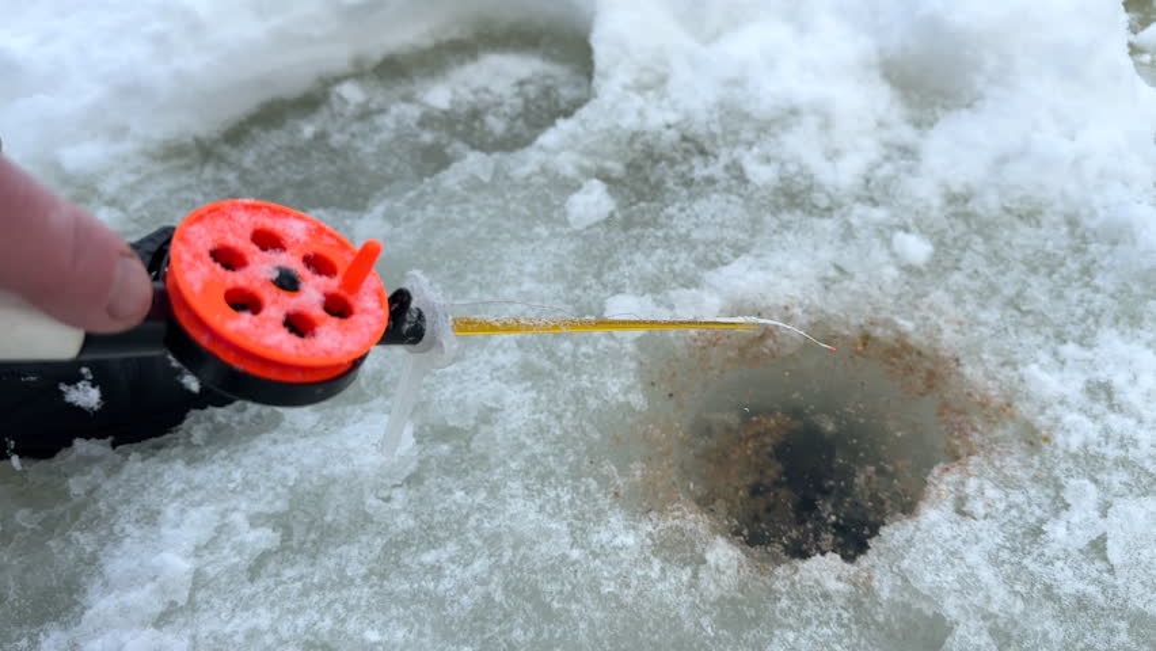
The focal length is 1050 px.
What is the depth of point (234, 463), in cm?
40.7
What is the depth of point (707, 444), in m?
0.425
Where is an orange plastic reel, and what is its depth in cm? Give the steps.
Pixel: (274, 292)
Endpoints: (171, 248), (380, 335)
Span in pixels = √((380 - 171)² + (335 - 248)²) = 226 px
True span ≈ 6.2 cm
Distance = focal length · true span / span in pixels = 1050 · 6.2 / 226 = 28.8 cm
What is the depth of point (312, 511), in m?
0.398
